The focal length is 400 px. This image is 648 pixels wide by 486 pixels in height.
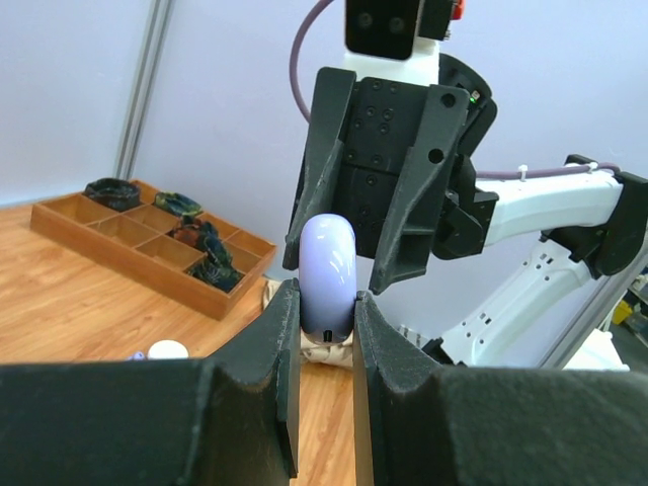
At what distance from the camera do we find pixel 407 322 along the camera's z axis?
865 millimetres

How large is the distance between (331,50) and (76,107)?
497 mm

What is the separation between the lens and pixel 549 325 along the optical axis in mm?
779

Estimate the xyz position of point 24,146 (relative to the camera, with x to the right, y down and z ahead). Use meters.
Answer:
(-0.531, -0.174, 0.678)

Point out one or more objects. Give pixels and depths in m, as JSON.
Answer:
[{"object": "lilac charging case", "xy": [326, 265], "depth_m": 0.127}]

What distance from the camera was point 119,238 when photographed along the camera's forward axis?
70.6 cm

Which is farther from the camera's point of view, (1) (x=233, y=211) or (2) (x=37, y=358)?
(1) (x=233, y=211)

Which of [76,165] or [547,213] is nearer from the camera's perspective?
[547,213]

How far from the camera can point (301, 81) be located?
0.788 meters

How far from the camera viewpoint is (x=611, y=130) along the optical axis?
26.93 inches

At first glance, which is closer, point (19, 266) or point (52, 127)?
point (19, 266)

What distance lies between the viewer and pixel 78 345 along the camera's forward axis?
1.562ft

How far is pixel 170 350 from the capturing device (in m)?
0.504

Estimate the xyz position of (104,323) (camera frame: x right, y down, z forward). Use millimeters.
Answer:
(-302, 103, 525)

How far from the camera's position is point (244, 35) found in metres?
0.786

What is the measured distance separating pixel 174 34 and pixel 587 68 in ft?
2.592

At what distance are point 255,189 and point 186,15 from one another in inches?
14.86

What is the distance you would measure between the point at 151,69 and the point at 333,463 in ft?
2.718
